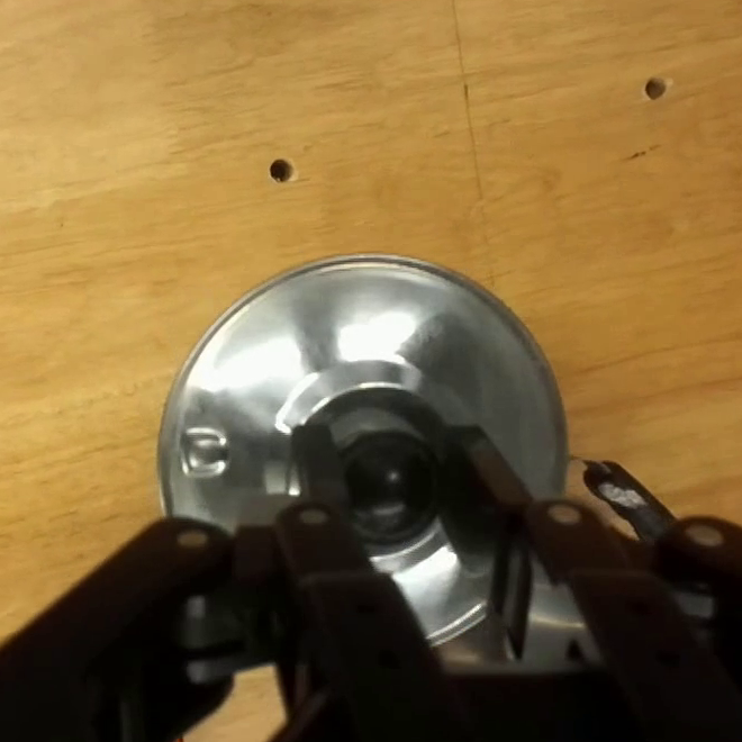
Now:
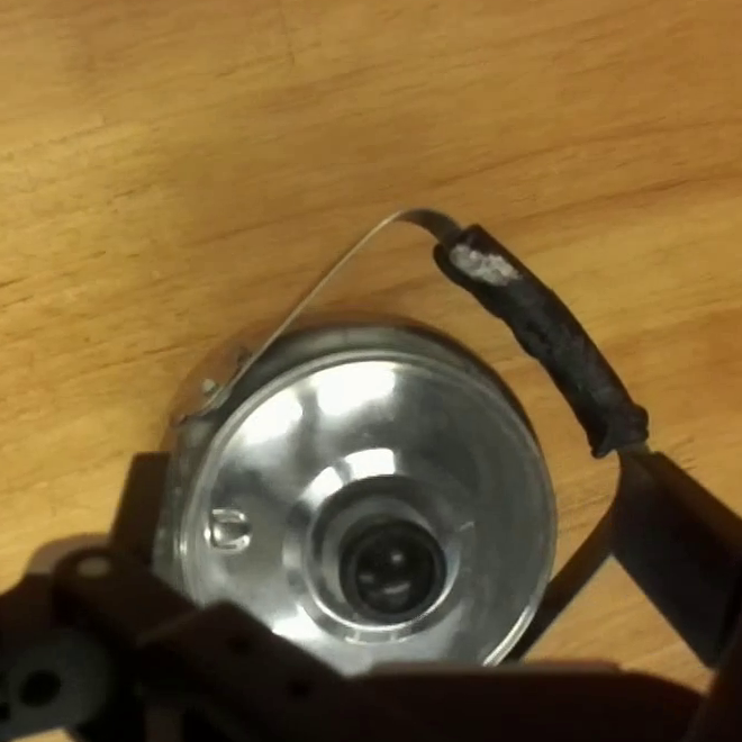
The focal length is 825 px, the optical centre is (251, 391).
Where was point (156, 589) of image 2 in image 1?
on the gripper
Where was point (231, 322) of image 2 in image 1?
hidden
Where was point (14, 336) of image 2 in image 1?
hidden
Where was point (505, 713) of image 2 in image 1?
on the gripper
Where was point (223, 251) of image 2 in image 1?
hidden
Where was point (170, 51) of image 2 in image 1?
hidden
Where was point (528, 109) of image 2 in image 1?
[659, 320]
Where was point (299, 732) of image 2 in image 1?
on the gripper
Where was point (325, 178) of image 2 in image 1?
hidden
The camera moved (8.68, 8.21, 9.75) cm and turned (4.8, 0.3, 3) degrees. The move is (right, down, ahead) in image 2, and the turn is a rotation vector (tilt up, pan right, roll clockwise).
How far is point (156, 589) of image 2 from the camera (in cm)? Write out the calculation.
In image 1: it moves with the camera, so can't triangulate
Depth by eye: about 10.9 cm
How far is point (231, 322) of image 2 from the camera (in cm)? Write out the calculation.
In image 1: hidden, so can't triangulate
Depth by eye: about 27.2 cm
